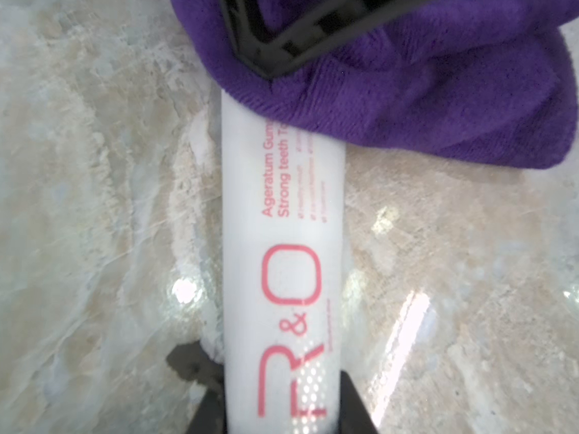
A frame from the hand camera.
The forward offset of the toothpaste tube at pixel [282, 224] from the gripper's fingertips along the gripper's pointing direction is 0.4 in.
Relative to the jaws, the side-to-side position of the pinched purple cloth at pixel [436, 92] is 1.9 in to the right.
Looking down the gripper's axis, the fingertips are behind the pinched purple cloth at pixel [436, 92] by 1.9 in.
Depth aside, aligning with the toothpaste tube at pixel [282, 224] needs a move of 0.0 in to the left and 1.6 in up.
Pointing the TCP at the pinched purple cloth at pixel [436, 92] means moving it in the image up.
